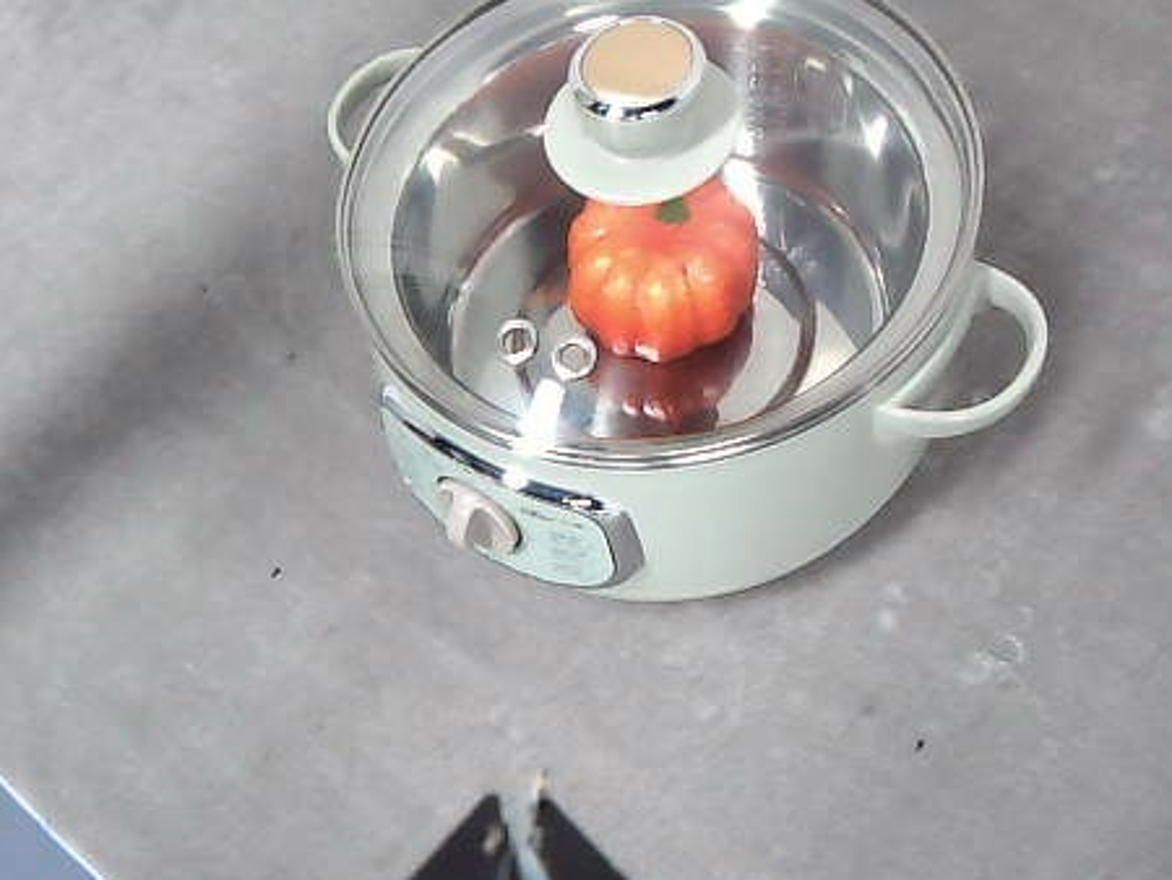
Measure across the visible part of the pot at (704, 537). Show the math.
Physical span ≈ 23.2 cm
Edge pixels: (379, 376), (983, 162)
Apparent span = √((983 − 379)² + (376 − 162)²) = 641 px
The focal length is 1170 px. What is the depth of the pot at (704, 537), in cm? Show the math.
Distance from the camera = focal length × physical span ÷ apparent span = 1170 × 23.2 ÷ 641 = 42.3 cm
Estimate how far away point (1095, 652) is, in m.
0.486
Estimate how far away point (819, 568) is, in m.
0.520
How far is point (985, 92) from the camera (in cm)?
60.8
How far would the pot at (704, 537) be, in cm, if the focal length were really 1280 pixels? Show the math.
Distance from the camera = focal length × physical span ÷ apparent span = 1280 × 23.2 ÷ 641 = 46.3 cm
